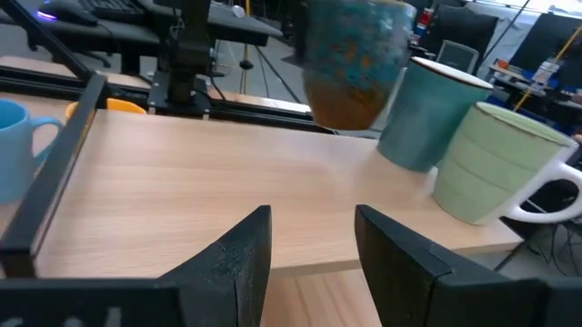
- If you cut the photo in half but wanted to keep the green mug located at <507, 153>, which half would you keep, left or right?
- Right
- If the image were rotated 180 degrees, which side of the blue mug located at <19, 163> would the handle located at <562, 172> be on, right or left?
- Left
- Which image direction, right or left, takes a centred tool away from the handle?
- Left
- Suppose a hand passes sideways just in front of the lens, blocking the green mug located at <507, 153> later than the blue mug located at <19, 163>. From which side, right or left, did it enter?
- Left
